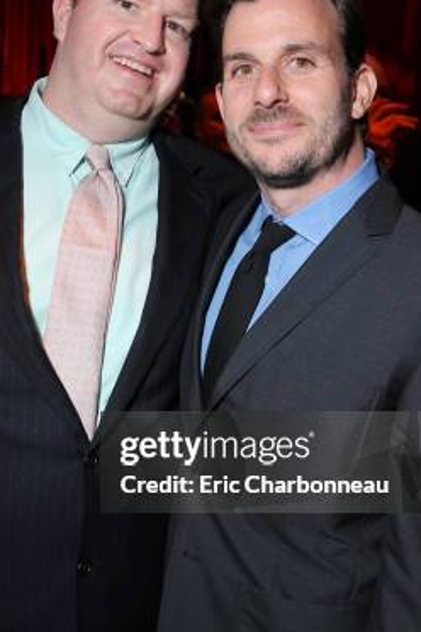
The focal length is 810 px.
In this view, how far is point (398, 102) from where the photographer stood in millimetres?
3842

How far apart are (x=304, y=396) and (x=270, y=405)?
6 centimetres

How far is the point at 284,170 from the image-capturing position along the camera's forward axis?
1.35 metres

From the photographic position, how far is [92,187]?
1.45m

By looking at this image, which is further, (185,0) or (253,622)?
(185,0)

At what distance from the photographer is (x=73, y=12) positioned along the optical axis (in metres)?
1.57

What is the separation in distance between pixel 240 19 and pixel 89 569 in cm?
99

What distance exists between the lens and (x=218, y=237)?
1576 millimetres

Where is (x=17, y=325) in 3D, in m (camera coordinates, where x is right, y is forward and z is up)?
(-0.31, 1.30, -0.02)

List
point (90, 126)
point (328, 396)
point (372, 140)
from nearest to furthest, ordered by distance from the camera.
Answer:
point (328, 396) → point (90, 126) → point (372, 140)

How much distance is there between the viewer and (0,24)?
25.1 ft

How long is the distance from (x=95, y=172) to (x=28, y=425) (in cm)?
48

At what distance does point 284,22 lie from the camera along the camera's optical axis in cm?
139

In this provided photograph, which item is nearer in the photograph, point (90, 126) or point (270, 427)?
point (270, 427)

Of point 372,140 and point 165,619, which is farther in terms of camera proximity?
point 372,140

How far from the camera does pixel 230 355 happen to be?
1.30 metres

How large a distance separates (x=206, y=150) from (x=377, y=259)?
680 mm

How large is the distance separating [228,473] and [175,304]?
0.32 meters

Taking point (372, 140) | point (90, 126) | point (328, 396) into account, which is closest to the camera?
point (328, 396)

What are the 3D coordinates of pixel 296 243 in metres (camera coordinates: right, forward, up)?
(0.14, 1.35, 0.12)

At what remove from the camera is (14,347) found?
1295 millimetres

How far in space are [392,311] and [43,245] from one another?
2.03 feet

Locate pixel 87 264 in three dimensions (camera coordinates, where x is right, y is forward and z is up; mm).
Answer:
(-213, 1390, 90)
